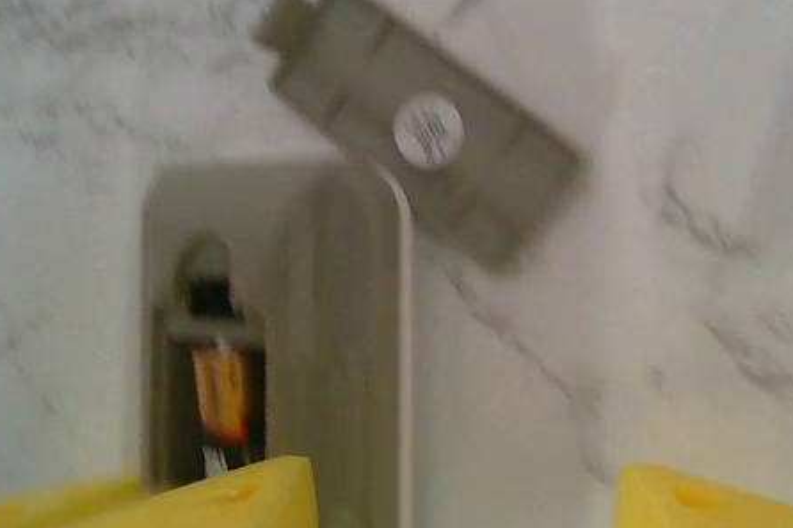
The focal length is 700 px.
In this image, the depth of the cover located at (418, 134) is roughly 11.4 centimeters.
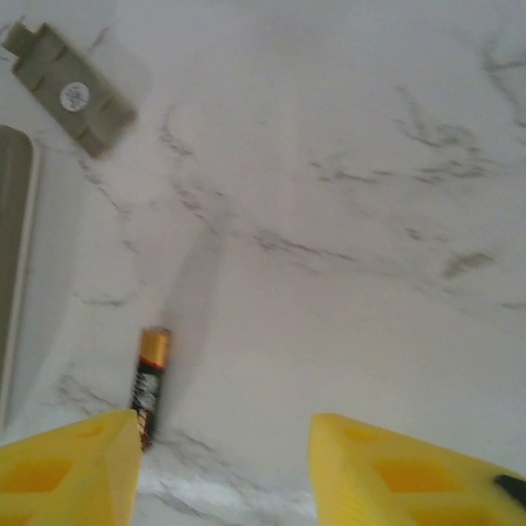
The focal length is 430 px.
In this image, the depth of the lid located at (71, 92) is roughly 16.2 centimeters.
